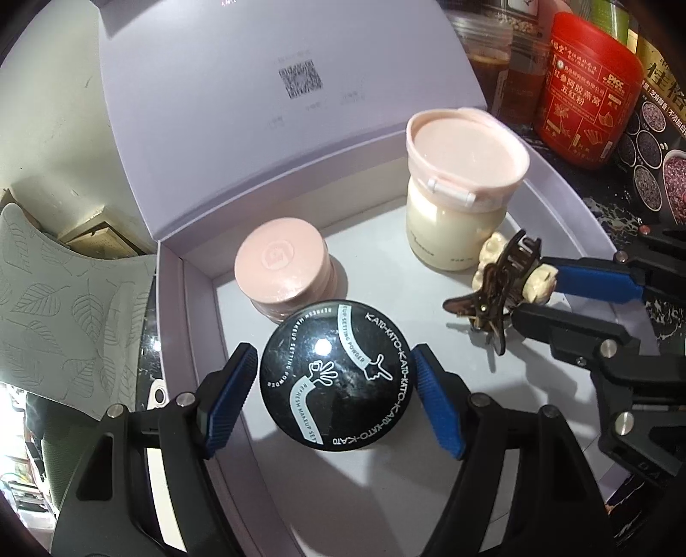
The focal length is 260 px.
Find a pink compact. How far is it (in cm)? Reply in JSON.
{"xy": [281, 268], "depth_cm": 12.7}
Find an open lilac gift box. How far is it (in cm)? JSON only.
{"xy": [189, 274], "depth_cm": 14.8}
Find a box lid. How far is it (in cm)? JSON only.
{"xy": [275, 86], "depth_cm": 9.7}
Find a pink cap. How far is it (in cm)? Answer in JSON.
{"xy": [463, 180], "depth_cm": 8.3}
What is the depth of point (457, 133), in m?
0.097
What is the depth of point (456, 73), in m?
0.101
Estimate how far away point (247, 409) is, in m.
0.132
